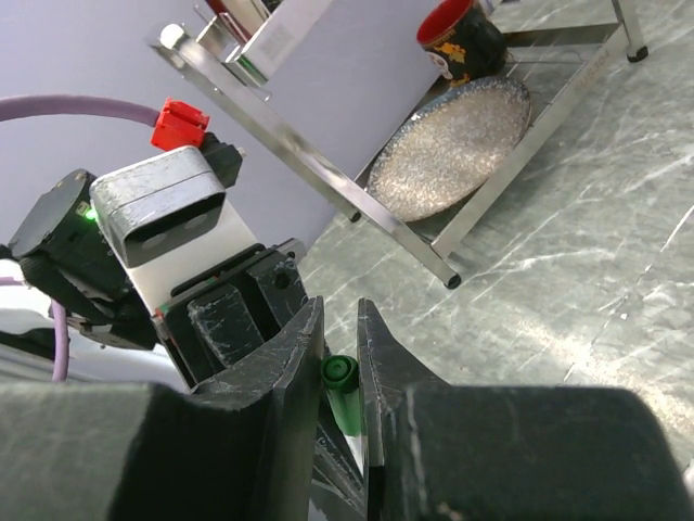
more distant of pixel (77,303) / pixel (582,123)	Pixel (582,123)
pixel (77,303) distance from pixel (640,191)	53.3 cm
depth order pixel (600,373) vs pixel (249,335) - farther	Pixel (600,373)
closer to viewer pixel (363,278) vs pixel (640,191)	Pixel (640,191)
pixel (274,482) camera range	6.5 cm
true distance pixel (249,335) to pixel (363,278)	49.5 cm
